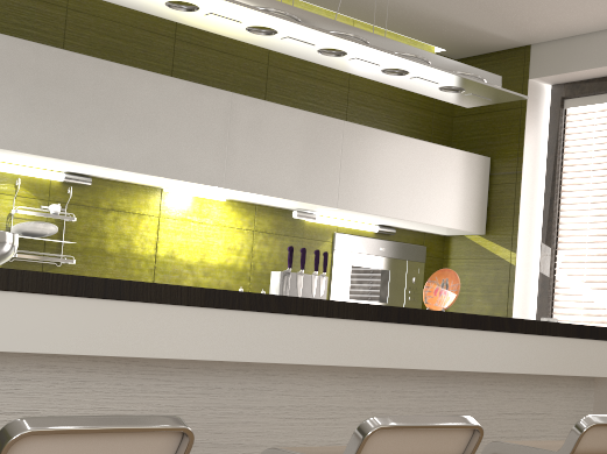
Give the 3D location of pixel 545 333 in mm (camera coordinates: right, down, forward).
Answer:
(881, 387, 3685)

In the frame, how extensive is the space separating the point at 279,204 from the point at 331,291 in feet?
2.01

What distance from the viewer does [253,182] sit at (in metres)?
4.74

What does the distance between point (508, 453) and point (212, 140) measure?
2131 mm

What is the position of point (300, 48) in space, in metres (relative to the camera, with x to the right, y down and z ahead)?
(-0.01, -0.60, 3.55)

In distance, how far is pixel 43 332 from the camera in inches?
101

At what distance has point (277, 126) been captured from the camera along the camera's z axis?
4.83m

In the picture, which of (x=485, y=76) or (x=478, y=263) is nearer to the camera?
(x=485, y=76)

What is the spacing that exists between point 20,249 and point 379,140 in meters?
1.80

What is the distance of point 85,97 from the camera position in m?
4.26

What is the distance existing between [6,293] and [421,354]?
1.36 m

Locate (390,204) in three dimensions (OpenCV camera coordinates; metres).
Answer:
(0.44, -0.12, 5.24)

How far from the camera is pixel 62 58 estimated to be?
4211 mm

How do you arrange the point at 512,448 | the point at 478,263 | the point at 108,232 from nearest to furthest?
the point at 512,448, the point at 108,232, the point at 478,263

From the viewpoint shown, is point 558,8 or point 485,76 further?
point 558,8

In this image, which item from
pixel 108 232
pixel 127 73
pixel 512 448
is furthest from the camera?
pixel 108 232

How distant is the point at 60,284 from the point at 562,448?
4.75ft

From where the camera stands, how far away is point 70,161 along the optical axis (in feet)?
13.8

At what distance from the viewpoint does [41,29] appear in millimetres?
4522

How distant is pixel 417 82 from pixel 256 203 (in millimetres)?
1473

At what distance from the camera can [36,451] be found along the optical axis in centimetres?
189

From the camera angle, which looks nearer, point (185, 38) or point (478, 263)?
point (185, 38)

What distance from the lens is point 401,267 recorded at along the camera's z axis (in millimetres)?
5700
